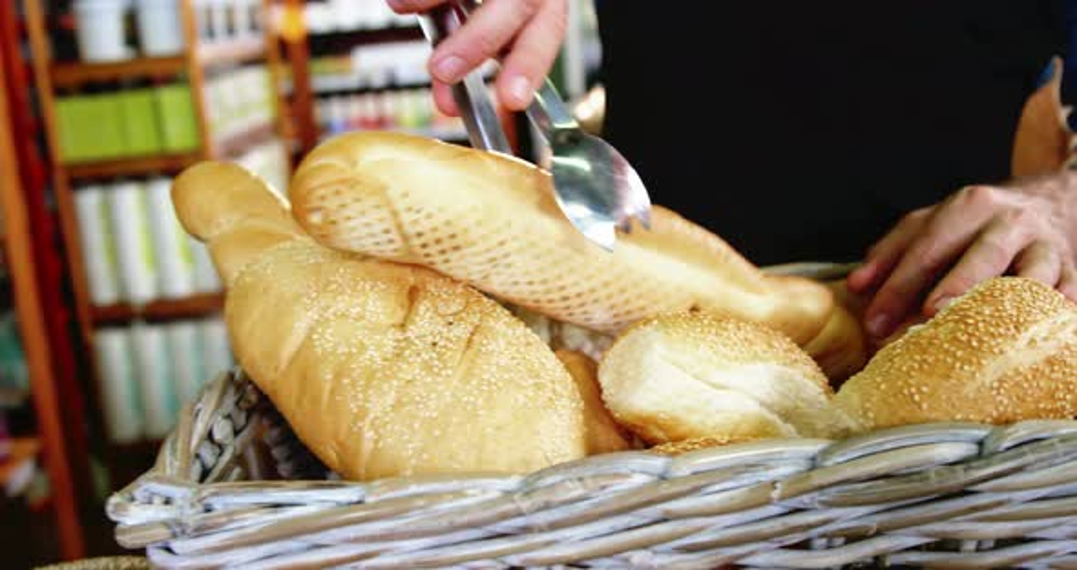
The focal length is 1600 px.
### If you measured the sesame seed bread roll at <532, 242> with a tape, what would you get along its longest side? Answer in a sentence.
The overall length of the sesame seed bread roll at <532, 242> works out to 298 mm.

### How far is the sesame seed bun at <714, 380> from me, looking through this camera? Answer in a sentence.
From the lens, the sesame seed bun at <714, 380> is about 774 mm away.

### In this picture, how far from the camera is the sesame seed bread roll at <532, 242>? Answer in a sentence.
Seen from the camera, the sesame seed bread roll at <532, 242> lies at a depth of 831 mm.

